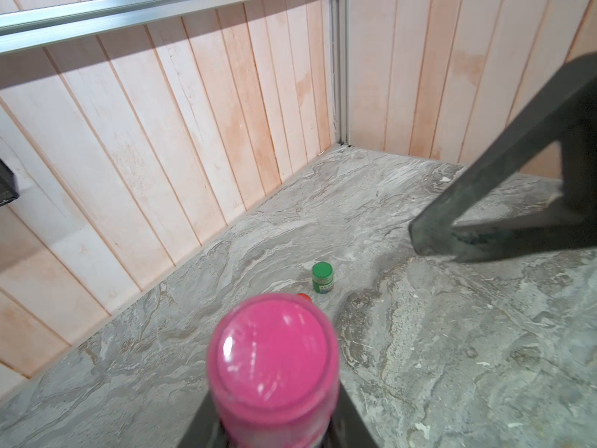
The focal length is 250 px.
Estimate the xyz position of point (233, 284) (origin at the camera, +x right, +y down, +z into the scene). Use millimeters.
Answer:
(-116, 99, 426)

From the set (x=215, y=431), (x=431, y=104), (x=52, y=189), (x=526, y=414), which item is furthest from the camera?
(x=431, y=104)

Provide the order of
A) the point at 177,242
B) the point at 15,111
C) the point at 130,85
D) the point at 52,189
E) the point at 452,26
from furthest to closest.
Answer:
the point at 452,26 > the point at 177,242 > the point at 130,85 > the point at 52,189 > the point at 15,111

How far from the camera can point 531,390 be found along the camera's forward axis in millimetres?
276

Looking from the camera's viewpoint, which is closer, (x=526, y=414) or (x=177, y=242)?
(x=526, y=414)

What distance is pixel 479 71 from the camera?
54.5 centimetres

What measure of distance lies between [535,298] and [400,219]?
0.20 metres

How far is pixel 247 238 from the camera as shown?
50.8 cm

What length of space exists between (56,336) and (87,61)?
39.3 cm

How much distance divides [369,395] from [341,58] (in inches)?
27.39

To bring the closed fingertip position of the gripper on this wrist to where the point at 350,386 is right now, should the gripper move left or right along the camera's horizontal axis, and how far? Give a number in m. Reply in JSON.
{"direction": "right", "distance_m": 0.068}

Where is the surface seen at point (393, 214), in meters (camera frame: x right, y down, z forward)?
(0.180, -0.016, 0.503)

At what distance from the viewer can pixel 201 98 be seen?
17.82 inches

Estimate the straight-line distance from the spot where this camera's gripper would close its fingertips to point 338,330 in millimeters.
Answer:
272

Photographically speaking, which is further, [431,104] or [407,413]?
[431,104]

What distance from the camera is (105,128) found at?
35.7 cm

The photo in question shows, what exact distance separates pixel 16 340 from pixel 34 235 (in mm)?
147

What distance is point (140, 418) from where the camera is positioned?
11.43 inches

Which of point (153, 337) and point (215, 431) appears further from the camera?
point (153, 337)

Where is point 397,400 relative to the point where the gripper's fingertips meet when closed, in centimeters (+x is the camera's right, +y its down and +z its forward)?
(11.6, 12.7, 18.7)

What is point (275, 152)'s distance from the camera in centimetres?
62.8

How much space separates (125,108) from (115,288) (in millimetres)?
290

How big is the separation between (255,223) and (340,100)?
16.96 inches

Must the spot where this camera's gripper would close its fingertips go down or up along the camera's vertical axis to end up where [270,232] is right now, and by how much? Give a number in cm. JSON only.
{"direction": "up", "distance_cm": 3.6}

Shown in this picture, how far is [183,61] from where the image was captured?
16.17 inches

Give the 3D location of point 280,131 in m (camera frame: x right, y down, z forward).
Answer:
(-0.049, -0.212, 0.618)

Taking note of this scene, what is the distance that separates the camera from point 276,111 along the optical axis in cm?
59.2
